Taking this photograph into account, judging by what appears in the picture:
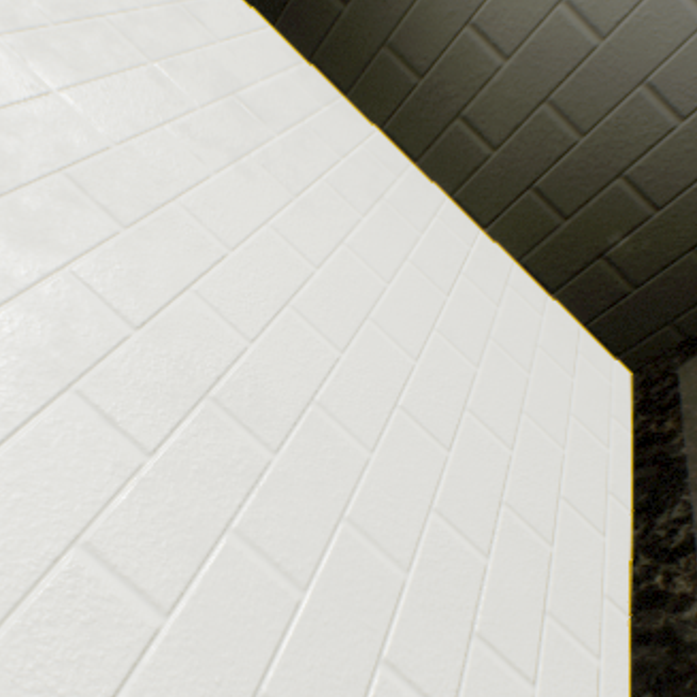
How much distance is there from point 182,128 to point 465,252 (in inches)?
41.4

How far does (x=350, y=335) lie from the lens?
64.1 inches

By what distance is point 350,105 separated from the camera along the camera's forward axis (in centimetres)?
252

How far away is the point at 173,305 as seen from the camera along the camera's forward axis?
1.29 meters

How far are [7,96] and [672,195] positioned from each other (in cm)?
195

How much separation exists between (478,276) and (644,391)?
71cm

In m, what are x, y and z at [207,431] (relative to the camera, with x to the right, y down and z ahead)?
(-0.25, 0.15, 1.15)

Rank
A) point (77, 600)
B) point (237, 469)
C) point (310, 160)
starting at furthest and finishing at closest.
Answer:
point (310, 160) → point (237, 469) → point (77, 600)

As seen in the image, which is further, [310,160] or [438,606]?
[310,160]

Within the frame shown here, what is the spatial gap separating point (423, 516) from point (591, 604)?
20.0 inches

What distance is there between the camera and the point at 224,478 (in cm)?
111

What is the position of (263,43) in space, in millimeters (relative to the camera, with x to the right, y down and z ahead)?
(-298, -966, 2355)

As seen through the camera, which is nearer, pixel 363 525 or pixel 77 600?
pixel 77 600

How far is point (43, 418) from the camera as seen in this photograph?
3.11ft

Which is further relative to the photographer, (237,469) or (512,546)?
(512,546)

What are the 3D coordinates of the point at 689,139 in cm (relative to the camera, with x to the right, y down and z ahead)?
(98, -59, 231)

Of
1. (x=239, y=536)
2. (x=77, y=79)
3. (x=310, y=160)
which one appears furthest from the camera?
(x=310, y=160)

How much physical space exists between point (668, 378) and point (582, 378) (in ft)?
0.96

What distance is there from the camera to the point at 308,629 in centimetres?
103

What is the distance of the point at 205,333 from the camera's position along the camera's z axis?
130 cm

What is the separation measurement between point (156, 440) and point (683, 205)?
1956 millimetres

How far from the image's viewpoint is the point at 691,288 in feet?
8.18

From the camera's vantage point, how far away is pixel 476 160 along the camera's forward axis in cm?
250
